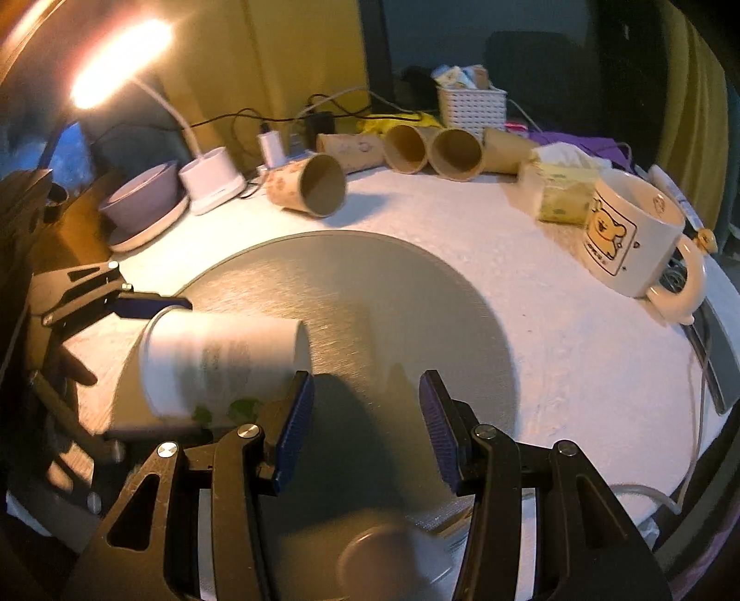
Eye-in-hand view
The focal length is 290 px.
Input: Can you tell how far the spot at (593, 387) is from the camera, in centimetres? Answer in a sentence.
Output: From where the picture was taken, the spot at (593, 387) is about 13.5 centimetres away.
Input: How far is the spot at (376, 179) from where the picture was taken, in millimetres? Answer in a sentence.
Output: The camera sees the spot at (376, 179) at a depth of 368 millimetres.
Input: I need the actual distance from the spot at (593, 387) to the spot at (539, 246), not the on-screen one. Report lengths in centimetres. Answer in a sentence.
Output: The estimated distance from the spot at (539, 246) to the spot at (593, 387) is 14.5 centimetres.
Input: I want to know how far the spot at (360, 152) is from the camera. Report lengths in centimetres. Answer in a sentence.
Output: Looking through the camera, the spot at (360, 152) is about 36.0 centimetres away.
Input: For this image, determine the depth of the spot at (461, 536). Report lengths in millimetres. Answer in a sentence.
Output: The spot at (461, 536) lies at roughly 94 millimetres from the camera.
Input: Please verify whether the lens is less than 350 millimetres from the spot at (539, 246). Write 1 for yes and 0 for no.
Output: 1
